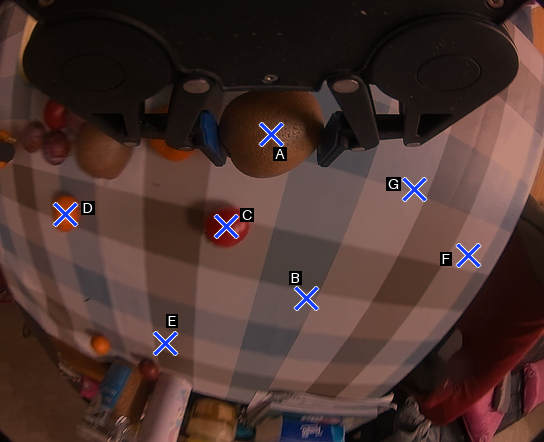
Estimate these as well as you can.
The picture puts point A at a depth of 11.6 cm.
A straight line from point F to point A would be 26.8 cm long.
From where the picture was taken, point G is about 20.0 cm away.
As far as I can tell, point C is 19.8 cm from the camera.
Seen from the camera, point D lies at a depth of 20.7 cm.
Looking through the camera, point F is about 22.5 cm away.
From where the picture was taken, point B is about 26.1 cm away.
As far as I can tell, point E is 32.5 cm from the camera.
